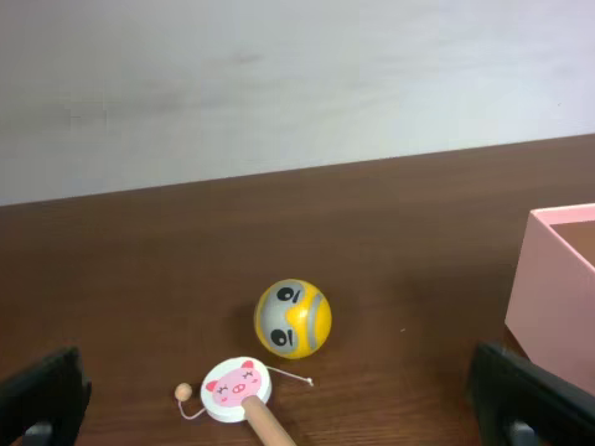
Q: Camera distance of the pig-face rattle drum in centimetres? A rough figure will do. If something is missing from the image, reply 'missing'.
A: 28
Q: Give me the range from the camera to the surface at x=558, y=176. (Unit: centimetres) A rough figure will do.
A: 52
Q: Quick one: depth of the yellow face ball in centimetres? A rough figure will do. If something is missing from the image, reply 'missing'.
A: 28
